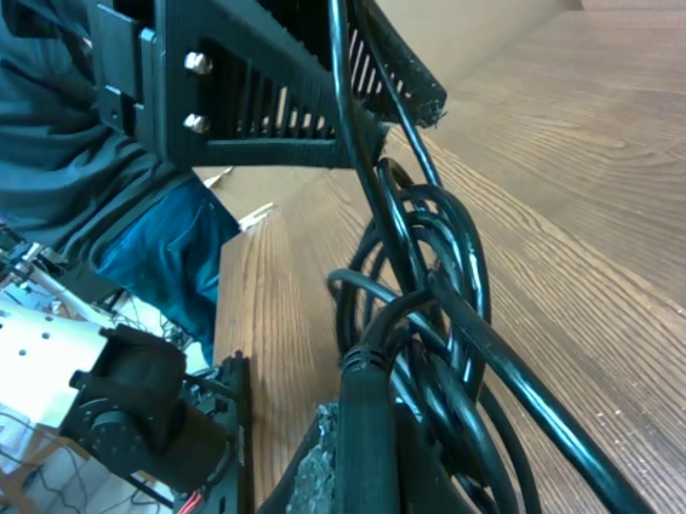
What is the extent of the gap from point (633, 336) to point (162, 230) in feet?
2.734

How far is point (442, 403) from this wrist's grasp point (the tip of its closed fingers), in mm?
37

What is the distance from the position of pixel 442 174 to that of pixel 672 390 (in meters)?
0.421

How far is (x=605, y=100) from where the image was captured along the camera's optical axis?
0.544m

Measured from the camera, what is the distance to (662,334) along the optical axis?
30.0 cm

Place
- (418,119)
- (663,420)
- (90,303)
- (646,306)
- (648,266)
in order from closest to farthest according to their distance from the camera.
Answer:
(418,119)
(663,420)
(646,306)
(648,266)
(90,303)

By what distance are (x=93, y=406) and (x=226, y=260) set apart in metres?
0.531

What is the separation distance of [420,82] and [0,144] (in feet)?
2.536

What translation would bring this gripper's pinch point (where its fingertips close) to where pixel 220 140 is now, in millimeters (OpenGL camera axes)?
(-48, 73, -63)

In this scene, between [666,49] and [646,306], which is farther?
[666,49]

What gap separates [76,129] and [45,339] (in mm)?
529

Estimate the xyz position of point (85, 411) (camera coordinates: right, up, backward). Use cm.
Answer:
(-17.9, -10.8, -33.7)

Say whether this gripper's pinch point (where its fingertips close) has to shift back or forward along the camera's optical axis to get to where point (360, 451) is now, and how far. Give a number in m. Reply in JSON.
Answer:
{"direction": "back", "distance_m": 0.017}

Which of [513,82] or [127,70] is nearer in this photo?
[127,70]

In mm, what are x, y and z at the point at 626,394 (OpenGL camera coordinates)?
(184, -90, -286)

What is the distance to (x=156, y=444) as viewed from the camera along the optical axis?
35.6 cm

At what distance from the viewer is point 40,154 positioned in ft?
2.489

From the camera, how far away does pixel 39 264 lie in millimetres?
2331

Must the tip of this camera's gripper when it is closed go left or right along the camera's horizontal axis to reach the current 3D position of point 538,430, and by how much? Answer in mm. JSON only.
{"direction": "right", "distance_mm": 26}

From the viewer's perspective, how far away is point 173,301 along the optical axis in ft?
3.357

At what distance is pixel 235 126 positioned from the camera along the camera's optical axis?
0.156 m

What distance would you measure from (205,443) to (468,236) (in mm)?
90

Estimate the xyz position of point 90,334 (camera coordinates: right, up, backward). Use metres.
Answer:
(-0.187, -0.058, -0.361)

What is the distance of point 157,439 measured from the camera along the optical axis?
354 millimetres

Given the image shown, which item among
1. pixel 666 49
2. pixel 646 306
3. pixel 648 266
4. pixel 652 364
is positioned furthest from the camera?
pixel 666 49

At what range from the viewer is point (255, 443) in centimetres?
45.7

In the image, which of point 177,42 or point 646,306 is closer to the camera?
point 177,42
